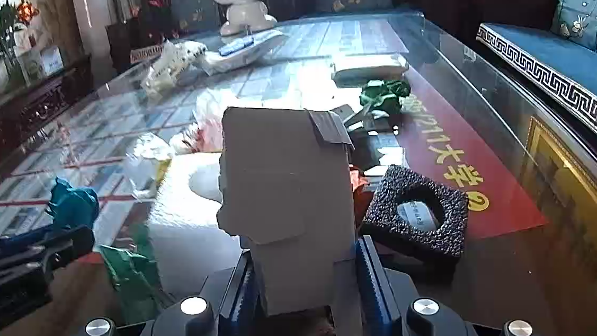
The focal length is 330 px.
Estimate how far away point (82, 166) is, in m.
0.371
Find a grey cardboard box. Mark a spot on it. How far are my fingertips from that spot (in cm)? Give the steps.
Where the fingertips would meet: pixel (308, 254), depth ≈ 12.9 cm
Grey cardboard box: pixel (285, 183), depth ≈ 10.7 cm
Ahead = object depth - fingertip depth = 10.7 - 12.9 = -2.2 cm
Right of the fingertips ≈ -0.8 cm
Down from the fingertips ≈ -3.0 cm
Straight-line distance = √(ahead² + right² + down²) = √((-2.2)² + (-0.8)² + (-3.0)²) = 3.8 cm
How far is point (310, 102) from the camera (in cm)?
44.0
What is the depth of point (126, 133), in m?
0.442
